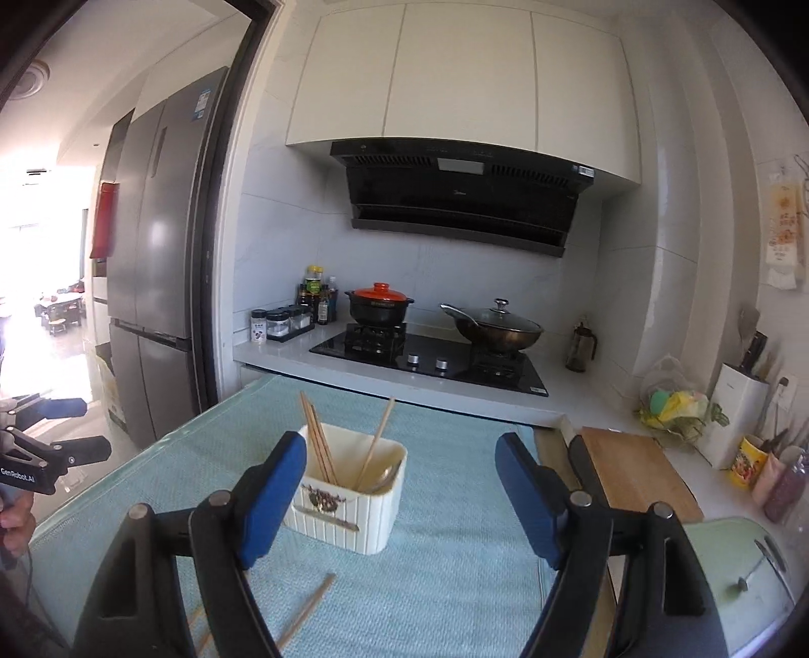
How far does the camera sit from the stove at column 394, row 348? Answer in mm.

1073 mm.

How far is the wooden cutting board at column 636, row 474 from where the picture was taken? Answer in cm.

42.9 cm.

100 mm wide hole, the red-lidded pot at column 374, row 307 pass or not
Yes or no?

No.

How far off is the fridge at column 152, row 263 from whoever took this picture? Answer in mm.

883 mm.

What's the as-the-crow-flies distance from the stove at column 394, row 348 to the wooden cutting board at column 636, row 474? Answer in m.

0.832 m.

